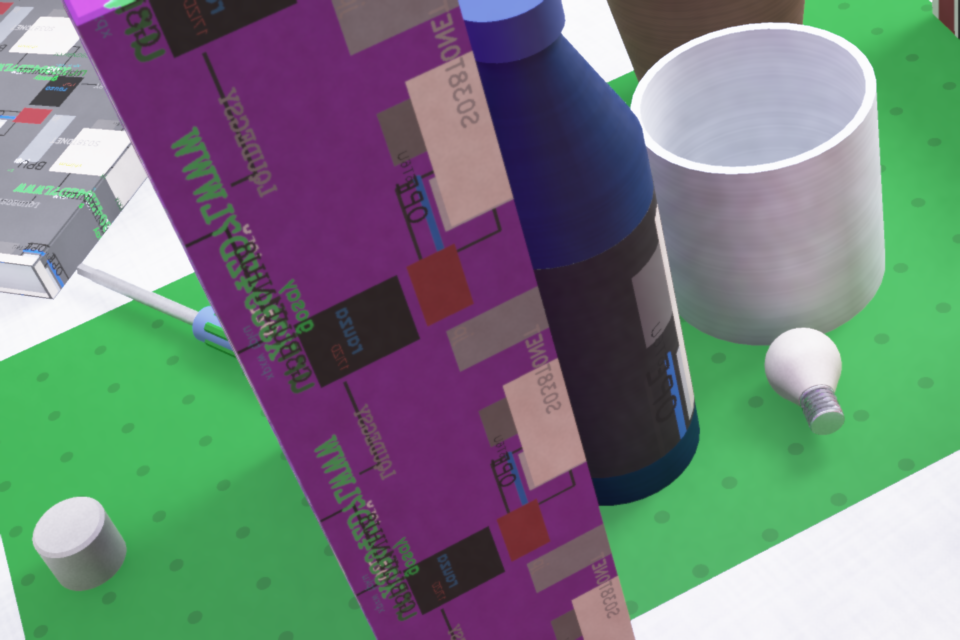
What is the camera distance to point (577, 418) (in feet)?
1.529

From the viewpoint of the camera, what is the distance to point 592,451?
477 mm

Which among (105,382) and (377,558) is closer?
(377,558)

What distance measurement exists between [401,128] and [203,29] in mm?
42

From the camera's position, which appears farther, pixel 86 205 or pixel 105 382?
pixel 86 205

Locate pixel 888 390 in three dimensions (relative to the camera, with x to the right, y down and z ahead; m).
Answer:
(0.137, 0.024, 0.504)

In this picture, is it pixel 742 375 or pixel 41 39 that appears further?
pixel 41 39

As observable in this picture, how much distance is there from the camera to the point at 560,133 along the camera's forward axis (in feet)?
1.317

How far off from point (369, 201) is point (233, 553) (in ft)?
0.909

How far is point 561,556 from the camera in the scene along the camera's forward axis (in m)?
0.353

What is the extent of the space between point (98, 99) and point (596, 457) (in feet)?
1.147

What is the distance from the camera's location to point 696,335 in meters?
0.541

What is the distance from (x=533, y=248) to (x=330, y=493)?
130 mm

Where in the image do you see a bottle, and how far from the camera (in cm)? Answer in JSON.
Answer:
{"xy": [590, 245], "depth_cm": 41.8}

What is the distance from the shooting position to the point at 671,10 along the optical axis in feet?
1.835

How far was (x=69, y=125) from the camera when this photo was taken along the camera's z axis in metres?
0.698

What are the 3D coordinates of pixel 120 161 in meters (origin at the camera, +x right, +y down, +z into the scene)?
(-0.161, -0.071, 0.671)

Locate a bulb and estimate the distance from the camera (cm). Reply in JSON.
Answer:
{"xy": [807, 376], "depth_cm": 48.9}

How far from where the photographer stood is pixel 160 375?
59.2 centimetres
